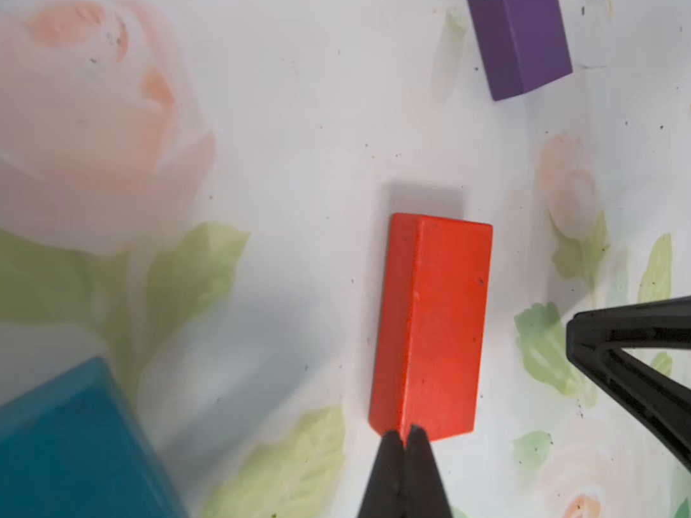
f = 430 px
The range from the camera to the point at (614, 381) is 0.15 meters.
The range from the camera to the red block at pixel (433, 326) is 0.12 meters.
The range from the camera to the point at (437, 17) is 0.13 meters.
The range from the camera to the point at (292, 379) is 0.12 meters.
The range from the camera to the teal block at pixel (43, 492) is 0.09 meters.
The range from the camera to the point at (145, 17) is 0.10 meters.
